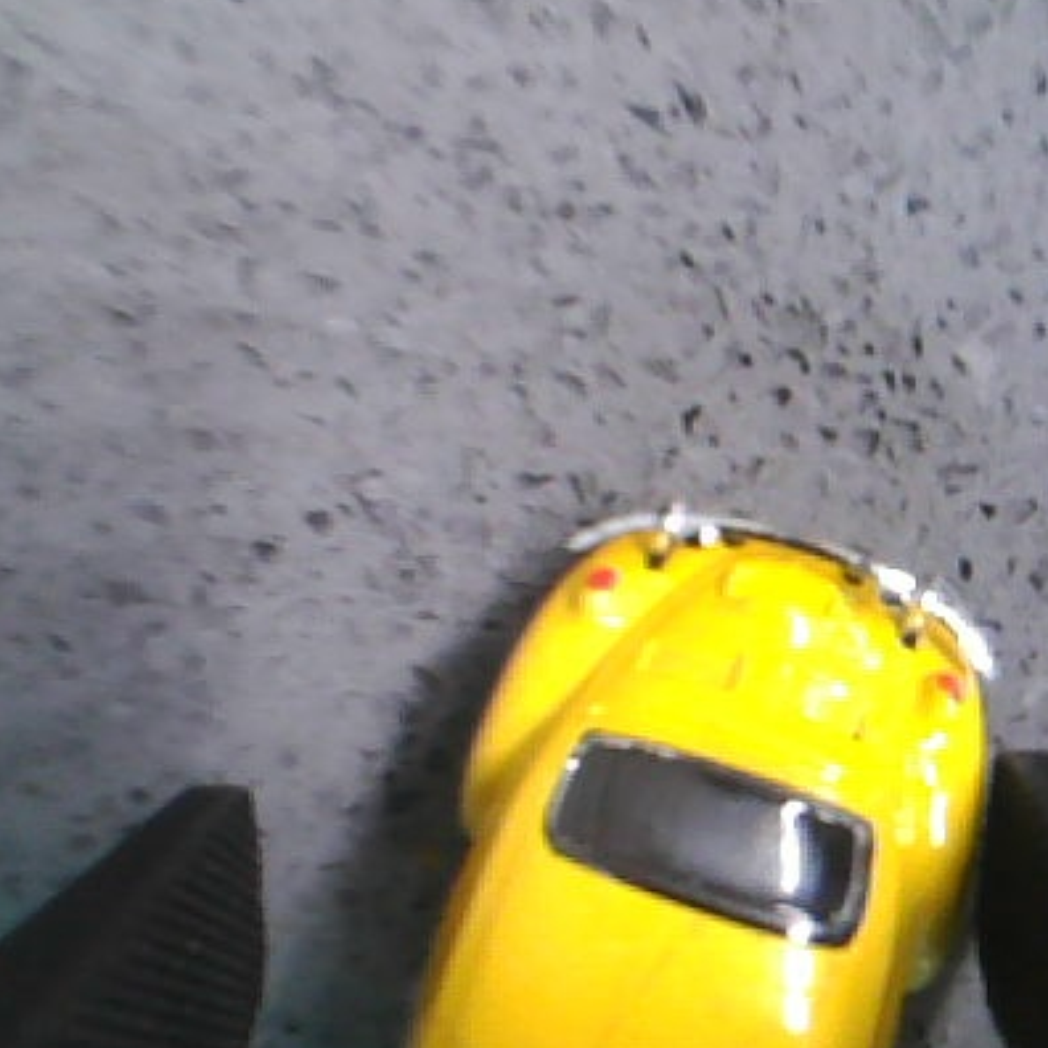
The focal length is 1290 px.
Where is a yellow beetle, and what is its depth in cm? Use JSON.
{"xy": [723, 787], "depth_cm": 10.4}
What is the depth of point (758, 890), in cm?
10.0
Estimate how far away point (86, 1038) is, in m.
0.078
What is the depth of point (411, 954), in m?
0.147
